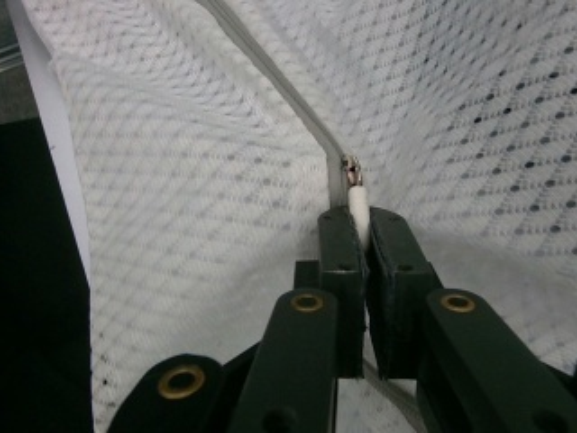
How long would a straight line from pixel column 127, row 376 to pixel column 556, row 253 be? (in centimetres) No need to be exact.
15
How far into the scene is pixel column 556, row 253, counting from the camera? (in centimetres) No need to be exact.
11
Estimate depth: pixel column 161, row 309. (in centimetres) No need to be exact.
14
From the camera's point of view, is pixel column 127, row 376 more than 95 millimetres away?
yes
